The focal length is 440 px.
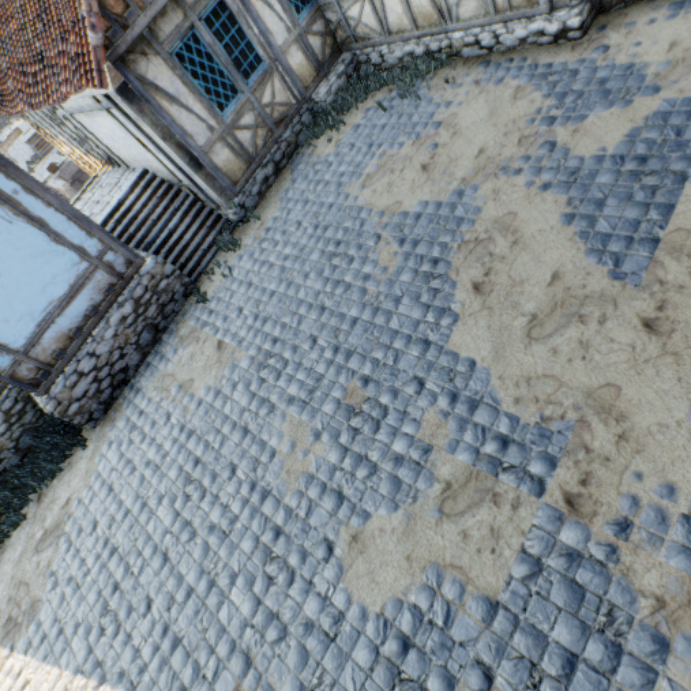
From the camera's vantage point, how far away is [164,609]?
572 centimetres

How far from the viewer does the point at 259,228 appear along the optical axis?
29.7 feet

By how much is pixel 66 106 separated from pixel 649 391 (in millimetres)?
11090

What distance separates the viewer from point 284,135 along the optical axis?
378 inches

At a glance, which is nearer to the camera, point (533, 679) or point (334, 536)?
point (533, 679)

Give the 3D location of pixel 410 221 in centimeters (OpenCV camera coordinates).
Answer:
(105, -195, 689)

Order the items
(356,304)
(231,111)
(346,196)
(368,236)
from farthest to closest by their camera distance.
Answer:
(231,111)
(346,196)
(368,236)
(356,304)

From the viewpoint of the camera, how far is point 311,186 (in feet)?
29.0

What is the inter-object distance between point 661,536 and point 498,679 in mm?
1850

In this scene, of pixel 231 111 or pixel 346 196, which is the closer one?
pixel 346 196

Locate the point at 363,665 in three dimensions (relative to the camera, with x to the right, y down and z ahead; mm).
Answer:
(180, 3138, 4191)

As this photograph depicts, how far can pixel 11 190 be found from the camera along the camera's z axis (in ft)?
22.8

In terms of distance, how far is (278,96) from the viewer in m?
9.36

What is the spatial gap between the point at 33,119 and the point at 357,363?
10.7 m

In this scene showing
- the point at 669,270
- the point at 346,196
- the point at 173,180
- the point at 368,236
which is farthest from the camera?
the point at 173,180

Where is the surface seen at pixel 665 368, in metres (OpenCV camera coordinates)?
(3.12, 0.23, 4.06)

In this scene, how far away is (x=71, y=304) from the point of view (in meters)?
7.92

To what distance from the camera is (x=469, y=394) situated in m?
4.98

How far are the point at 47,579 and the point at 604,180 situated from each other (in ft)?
33.1

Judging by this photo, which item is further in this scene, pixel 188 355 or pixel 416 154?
pixel 188 355

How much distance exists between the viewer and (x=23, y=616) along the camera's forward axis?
23.0ft

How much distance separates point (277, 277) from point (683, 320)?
6.02 m

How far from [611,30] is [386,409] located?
22.5ft
